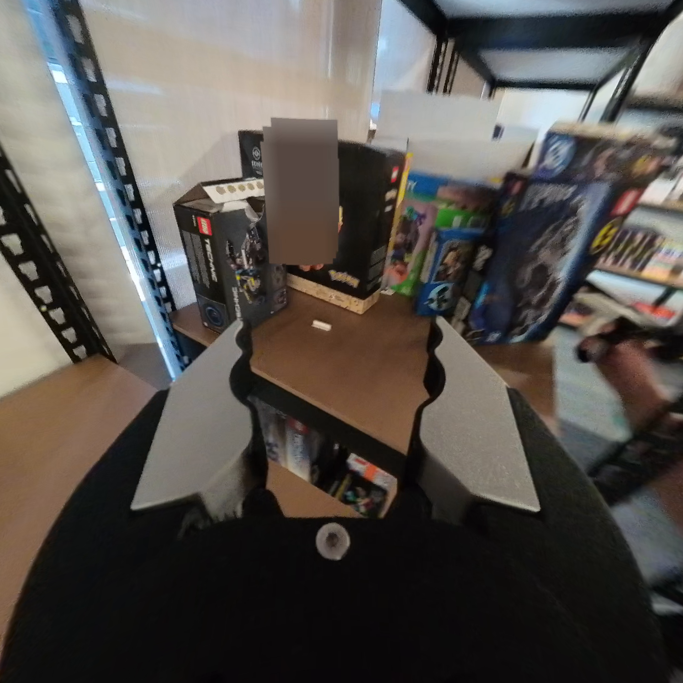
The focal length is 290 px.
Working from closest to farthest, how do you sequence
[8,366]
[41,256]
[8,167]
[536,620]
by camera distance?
1. [536,620]
2. [8,167]
3. [41,256]
4. [8,366]

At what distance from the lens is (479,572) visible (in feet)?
0.152

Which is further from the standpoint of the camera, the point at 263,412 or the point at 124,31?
the point at 263,412

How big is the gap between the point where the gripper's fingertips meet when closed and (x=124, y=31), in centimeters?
46.1

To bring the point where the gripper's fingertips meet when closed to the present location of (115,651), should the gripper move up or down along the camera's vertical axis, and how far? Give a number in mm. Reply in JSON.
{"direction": "down", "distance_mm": 57}

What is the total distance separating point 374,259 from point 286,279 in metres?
0.160

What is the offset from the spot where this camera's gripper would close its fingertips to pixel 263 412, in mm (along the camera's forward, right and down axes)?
(443, -162, 161)

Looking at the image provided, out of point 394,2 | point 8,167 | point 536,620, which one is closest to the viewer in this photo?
point 536,620

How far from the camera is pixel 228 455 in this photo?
0.069 meters

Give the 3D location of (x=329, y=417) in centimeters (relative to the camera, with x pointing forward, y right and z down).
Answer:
(38.0, -1.6, 10.1)

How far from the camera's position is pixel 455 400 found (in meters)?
0.083

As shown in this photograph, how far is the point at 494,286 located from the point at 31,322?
0.615 metres

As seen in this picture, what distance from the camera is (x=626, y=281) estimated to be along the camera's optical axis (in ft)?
9.313

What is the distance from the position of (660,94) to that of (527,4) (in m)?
2.081

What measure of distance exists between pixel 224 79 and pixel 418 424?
62.1 cm

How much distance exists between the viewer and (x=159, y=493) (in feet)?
0.201

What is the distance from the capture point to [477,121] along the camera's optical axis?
2.412 ft

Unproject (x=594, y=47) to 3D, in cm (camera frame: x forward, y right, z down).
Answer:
(86.5, 76.3, -88.7)

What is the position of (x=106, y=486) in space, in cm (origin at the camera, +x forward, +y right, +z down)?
(6.3, -5.1, 3.2)

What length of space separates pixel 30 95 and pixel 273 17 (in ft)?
1.387

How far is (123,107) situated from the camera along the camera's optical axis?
1.162 feet

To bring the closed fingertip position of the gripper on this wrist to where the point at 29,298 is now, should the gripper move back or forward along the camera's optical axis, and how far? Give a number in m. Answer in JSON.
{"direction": "forward", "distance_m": 0.184}

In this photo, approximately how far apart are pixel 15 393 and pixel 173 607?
0.485 metres

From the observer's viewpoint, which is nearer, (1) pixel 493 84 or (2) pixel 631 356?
(2) pixel 631 356

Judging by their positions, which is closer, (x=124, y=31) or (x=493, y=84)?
(x=124, y=31)

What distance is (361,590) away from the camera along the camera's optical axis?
0.044 metres

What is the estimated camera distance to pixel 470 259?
49.9 cm
